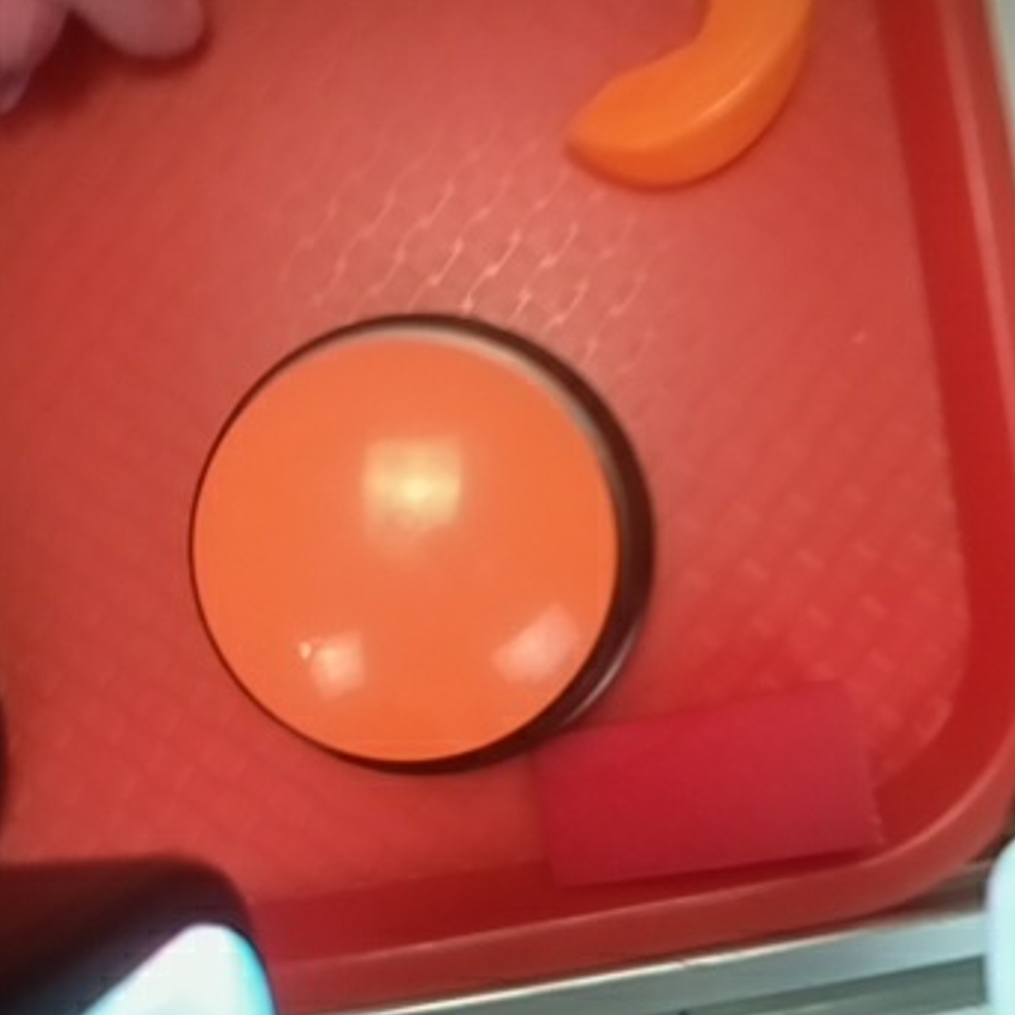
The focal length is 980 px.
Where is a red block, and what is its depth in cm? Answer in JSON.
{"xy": [708, 788], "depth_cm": 18.9}
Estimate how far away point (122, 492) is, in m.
0.195
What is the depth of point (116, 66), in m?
0.194
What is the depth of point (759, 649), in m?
0.208
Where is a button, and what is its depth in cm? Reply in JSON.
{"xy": [415, 545], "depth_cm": 16.4}
